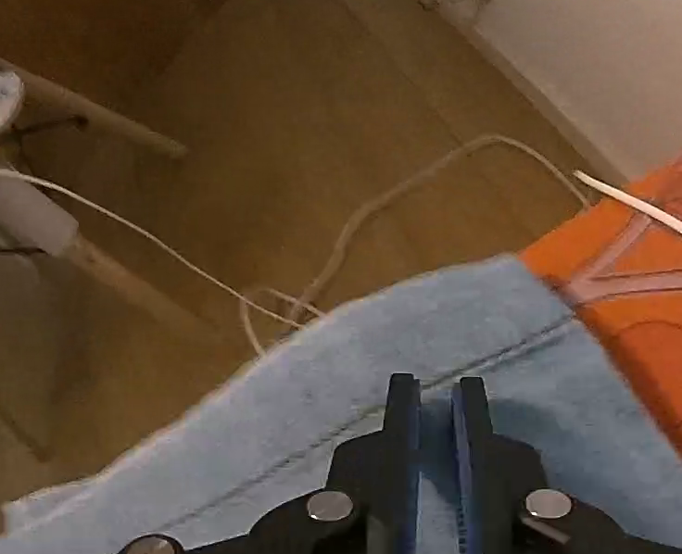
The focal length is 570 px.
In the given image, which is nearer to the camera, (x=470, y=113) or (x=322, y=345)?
(x=322, y=345)

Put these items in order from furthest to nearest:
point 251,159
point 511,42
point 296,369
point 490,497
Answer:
point 251,159 > point 511,42 > point 296,369 > point 490,497

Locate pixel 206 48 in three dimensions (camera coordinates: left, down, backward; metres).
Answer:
(0.267, -0.426, -0.998)

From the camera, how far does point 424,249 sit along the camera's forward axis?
596 mm

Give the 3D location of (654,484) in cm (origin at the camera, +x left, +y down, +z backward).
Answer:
(-6.1, 4.3, -9.6)

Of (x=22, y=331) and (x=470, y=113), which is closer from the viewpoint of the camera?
(x=470, y=113)

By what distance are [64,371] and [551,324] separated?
0.790m

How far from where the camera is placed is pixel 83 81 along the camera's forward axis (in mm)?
969

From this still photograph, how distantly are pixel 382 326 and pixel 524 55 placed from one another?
1.799ft

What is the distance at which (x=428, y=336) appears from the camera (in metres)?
0.126

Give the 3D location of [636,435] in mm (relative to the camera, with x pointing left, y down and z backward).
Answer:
(-60, 34, -103)

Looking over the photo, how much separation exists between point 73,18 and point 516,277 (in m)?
1.059

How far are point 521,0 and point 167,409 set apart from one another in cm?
59.9

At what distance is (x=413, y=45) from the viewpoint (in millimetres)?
760

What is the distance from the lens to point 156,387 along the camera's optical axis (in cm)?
66.7

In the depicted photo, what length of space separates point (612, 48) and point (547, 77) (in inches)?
6.40

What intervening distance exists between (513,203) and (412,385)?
0.508 m

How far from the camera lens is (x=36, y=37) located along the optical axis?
0.868 meters

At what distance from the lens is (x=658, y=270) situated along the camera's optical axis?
0.136m

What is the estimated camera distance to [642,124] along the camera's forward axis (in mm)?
417

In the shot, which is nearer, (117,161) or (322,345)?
(322,345)

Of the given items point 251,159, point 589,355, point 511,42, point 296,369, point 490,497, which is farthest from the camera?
point 251,159

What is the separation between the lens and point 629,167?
48.1cm
